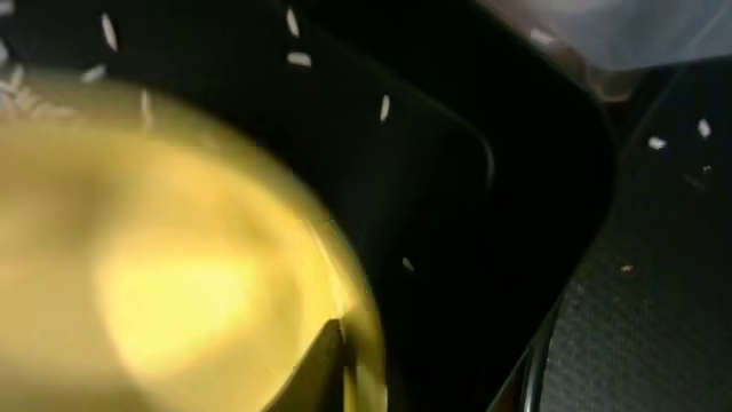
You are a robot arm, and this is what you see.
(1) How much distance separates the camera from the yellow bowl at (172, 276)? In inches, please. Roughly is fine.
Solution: Roughly 4 inches
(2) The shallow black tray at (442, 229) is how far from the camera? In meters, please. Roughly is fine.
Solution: Roughly 0.12 meters
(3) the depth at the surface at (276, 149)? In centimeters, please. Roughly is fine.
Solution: Roughly 11 centimeters
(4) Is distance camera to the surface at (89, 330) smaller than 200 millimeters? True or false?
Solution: True
